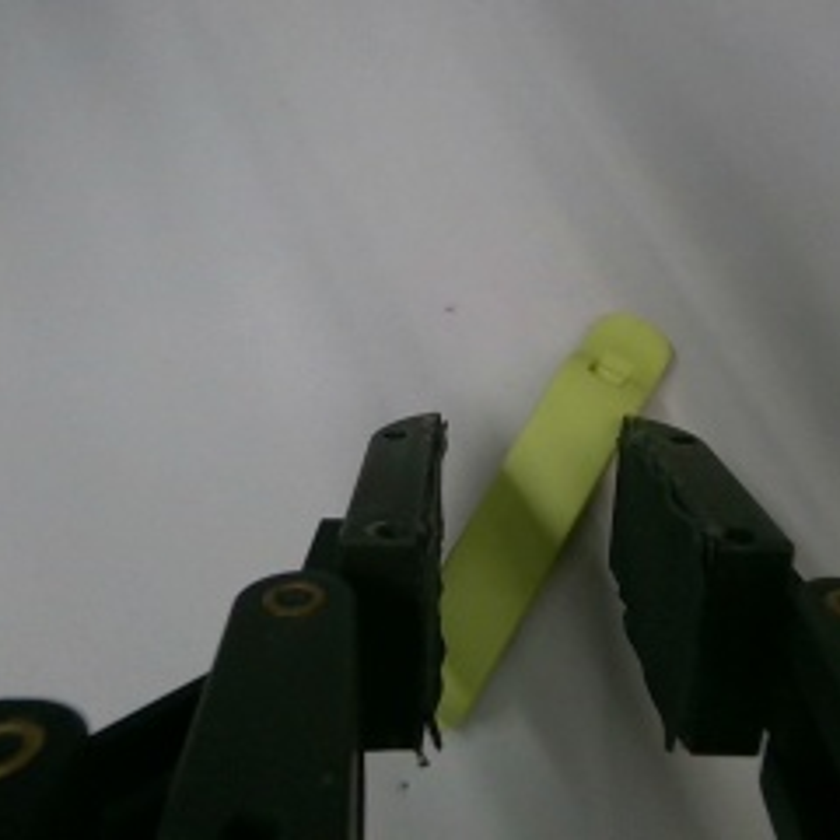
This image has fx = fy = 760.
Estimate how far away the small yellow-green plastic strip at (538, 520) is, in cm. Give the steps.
Real size ≈ 1.3 cm
Edge pixels: (488, 492), (567, 537)
Apparent size = √((567 - 488)² + (537 - 492)²) = 91 px
Depth = focal length · real size / apparent size = 760 · 1.3 / 91 = 10.9 cm
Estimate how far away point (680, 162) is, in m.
0.130
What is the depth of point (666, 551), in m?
0.077
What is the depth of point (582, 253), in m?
0.128
